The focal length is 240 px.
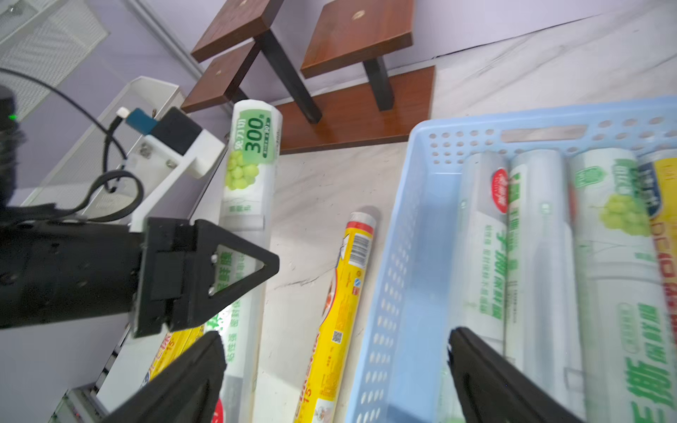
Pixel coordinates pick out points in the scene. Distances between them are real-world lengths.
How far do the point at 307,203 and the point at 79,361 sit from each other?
21.99 inches

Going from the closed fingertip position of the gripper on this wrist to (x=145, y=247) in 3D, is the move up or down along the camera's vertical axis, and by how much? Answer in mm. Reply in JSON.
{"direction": "up", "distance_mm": 27}

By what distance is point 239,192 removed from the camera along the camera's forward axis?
0.705 ft

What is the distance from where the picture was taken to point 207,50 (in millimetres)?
340

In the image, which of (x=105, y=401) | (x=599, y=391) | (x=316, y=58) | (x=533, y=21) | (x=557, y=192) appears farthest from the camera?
(x=105, y=401)

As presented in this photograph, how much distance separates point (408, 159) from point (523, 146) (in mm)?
124

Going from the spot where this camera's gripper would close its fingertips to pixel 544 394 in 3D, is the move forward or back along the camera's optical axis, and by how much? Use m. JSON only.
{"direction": "back", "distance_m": 0.036}

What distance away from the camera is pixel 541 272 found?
0.685 feet

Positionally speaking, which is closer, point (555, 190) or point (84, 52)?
point (555, 190)

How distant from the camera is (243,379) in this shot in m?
0.196

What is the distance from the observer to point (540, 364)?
18.3 cm

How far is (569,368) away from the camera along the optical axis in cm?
17.7

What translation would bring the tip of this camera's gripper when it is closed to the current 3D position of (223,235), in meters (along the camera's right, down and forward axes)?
(-0.085, -0.030, 0.086)

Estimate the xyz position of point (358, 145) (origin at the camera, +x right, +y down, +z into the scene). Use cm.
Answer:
(4.5, -10.7, 44.4)

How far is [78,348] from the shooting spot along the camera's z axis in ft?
1.561

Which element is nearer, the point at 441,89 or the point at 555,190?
the point at 555,190

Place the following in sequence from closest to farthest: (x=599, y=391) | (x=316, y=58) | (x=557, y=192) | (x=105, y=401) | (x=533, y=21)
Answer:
(x=599, y=391), (x=557, y=192), (x=316, y=58), (x=533, y=21), (x=105, y=401)

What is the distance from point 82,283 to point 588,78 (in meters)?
0.556

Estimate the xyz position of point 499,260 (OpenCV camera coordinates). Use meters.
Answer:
(0.159, 0.048, 0.226)

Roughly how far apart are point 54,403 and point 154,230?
0.640 metres

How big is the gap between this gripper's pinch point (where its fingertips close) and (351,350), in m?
0.224

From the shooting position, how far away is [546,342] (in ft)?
0.616

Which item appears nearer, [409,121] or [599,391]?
[599,391]

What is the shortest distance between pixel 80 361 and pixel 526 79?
0.942m

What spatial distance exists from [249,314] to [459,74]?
472 millimetres

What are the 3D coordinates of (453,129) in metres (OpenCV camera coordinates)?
(0.140, -0.084, 0.276)

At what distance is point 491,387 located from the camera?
69mm
